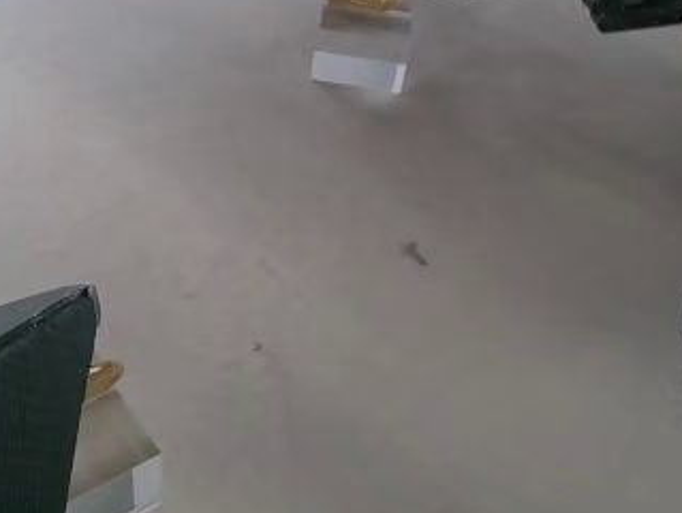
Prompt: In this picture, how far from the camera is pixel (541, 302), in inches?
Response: It's roughly 8.5 in from the lens.

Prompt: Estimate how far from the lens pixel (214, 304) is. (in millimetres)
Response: Looks like 193 mm.

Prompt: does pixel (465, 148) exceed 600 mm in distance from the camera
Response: no

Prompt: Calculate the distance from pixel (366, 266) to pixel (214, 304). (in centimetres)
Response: Approximately 4.1 cm.

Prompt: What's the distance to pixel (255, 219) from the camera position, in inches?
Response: Roughly 8.5 in.

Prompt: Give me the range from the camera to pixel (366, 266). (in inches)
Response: It's about 8.3 in away.

